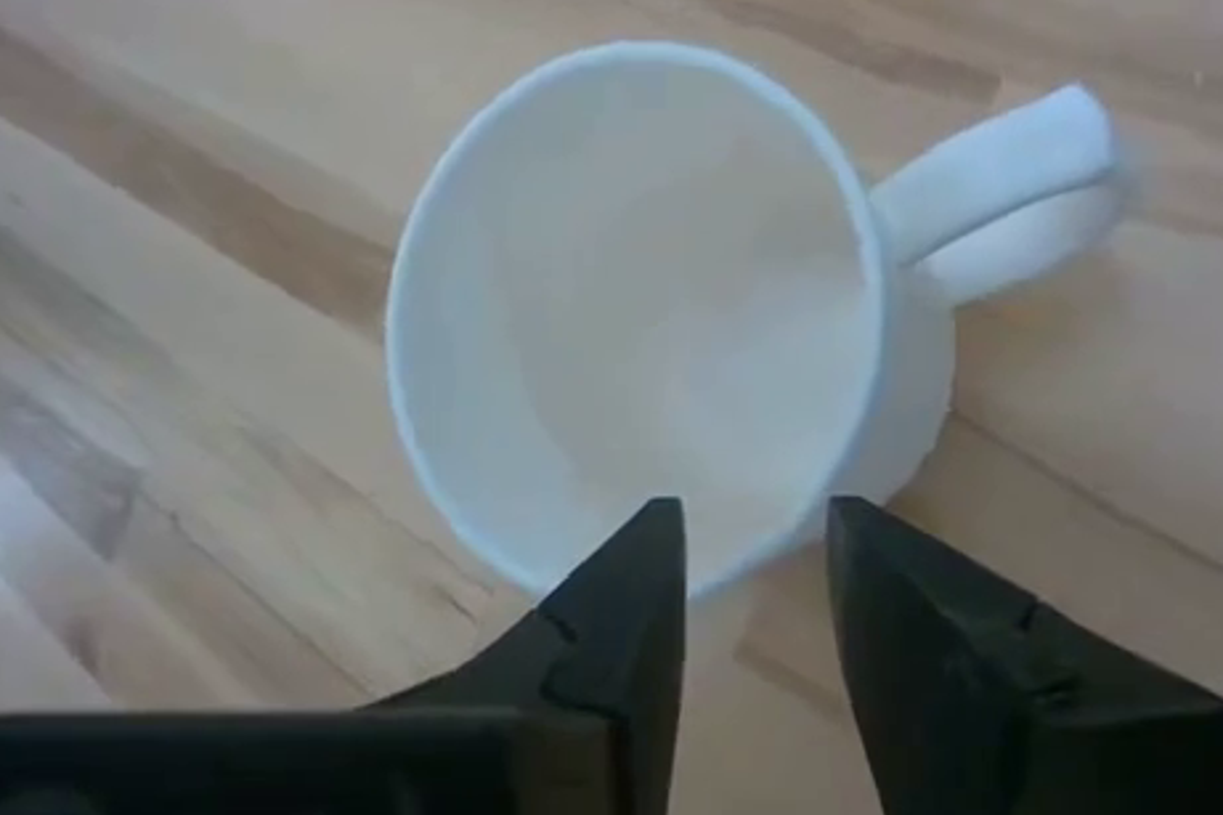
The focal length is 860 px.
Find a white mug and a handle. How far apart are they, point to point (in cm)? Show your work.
White mug: pixel (624, 250), depth: about 17.2 cm
Handle: pixel (1006, 200), depth: about 12.5 cm
Difference in the image plane: about 5.8 cm
Depth difference = 17.2 - 12.5 = 4.7 cm
Distance = sqrt(difference in the image plane^2 + depth difference^2) = sqrt(5.8^2 + 4.7^2) = 7.5 cm
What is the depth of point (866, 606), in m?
0.087
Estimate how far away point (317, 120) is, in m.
0.301
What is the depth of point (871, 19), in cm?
21.8
